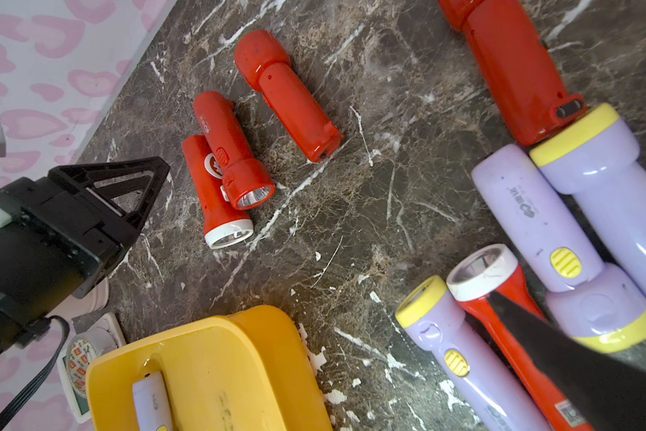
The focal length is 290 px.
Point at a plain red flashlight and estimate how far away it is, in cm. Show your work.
Pixel: (263, 62)
Edges: (244, 36), (330, 155)
Size in pixels = sqrt((330 - 244)**2 + (155 - 36)**2) = 147 px
Actual size ~ 13.2 cm
Depth = focal length * actual size / size in pixels = 290 * 13.2 / 147 = 26.0 cm
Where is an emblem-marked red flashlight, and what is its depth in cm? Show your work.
Pixel: (246, 180)
Edges: (201, 94), (258, 205)
Size in pixels = sqrt((258 - 201)**2 + (205 - 94)**2) = 125 px
Actual size ~ 12.7 cm
Depth = focal length * actual size / size in pixels = 290 * 12.7 / 125 = 29.5 cm
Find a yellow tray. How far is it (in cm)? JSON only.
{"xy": [234, 365], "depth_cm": 33.3}
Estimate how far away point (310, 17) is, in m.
0.29
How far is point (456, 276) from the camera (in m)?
0.20
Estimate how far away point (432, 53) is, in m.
0.25
